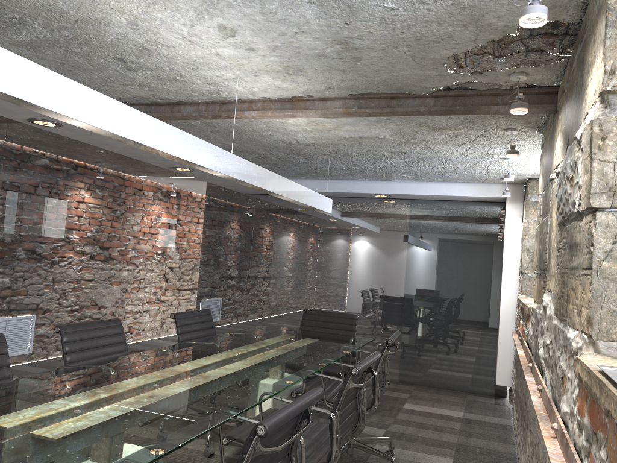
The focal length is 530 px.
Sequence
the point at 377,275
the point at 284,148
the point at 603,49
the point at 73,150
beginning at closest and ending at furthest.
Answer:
the point at 603,49 < the point at 284,148 < the point at 73,150 < the point at 377,275

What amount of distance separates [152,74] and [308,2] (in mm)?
1210

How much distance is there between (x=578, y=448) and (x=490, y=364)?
4.46 metres

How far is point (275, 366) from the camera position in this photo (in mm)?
2696

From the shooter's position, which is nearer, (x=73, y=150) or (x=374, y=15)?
(x=374, y=15)

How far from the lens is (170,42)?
2.32 m

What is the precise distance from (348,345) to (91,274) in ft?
8.86

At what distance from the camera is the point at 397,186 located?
18.4 feet

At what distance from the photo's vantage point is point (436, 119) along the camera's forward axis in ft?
10.5

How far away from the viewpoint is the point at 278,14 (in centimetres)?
198

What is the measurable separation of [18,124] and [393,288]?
3.94 m

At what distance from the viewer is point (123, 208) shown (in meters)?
5.33

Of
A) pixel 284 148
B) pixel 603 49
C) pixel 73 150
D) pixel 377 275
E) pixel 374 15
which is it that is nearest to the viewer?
pixel 603 49

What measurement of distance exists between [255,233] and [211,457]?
354 cm

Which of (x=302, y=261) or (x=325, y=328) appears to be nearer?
(x=325, y=328)

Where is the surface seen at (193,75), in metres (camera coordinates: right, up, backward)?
(-0.59, 0.80, -2.74)

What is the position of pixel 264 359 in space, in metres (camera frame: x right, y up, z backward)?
(-0.23, -0.68, -2.85)

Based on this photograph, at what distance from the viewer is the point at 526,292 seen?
481cm

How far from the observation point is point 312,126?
3606mm

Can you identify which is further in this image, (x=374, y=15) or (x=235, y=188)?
(x=235, y=188)

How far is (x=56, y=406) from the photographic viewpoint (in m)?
1.78

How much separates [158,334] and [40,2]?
14.8 ft

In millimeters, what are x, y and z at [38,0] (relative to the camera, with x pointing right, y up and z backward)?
(-1016, 868, -2008)
